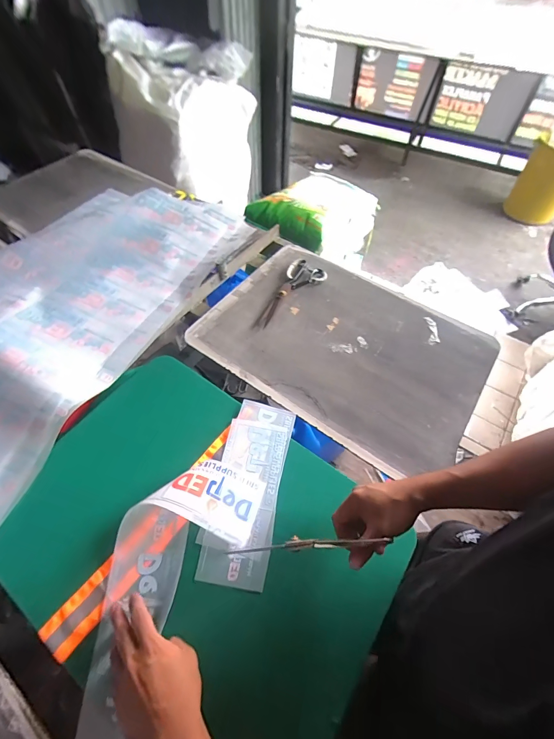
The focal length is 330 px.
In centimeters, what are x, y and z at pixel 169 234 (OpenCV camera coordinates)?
(-27.0, -33.9, 82.6)

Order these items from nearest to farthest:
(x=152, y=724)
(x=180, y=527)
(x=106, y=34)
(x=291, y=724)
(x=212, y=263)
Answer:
(x=152, y=724) < (x=291, y=724) < (x=180, y=527) < (x=212, y=263) < (x=106, y=34)

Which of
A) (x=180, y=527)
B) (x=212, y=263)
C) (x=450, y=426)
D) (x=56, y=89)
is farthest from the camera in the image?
(x=56, y=89)

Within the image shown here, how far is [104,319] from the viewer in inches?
27.66

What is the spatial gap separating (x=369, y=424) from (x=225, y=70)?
1709 millimetres

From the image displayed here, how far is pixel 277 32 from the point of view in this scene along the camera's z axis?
57.91 inches

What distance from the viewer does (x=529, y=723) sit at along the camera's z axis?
0.677 ft

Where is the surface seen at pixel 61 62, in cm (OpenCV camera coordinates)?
(-91.2, -130.0, 139.0)

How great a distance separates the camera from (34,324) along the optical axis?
686 millimetres

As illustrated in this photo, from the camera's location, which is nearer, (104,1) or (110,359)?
(110,359)

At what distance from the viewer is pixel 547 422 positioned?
122.6 centimetres

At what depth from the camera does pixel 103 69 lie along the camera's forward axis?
143.3 cm

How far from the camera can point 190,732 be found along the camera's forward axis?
31.1 cm

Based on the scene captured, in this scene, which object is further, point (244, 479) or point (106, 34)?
point (106, 34)

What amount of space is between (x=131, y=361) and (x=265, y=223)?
3.373 ft

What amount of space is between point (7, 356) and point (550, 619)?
0.81 meters

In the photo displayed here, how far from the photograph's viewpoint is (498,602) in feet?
0.92

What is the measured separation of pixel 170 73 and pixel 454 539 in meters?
1.96

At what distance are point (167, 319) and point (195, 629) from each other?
536mm

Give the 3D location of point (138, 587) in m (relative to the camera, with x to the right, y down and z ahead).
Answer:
(-0.189, 0.297, 0.447)

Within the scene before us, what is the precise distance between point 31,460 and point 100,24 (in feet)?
5.76

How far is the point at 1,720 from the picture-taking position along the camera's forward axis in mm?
382

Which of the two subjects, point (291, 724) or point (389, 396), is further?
point (389, 396)
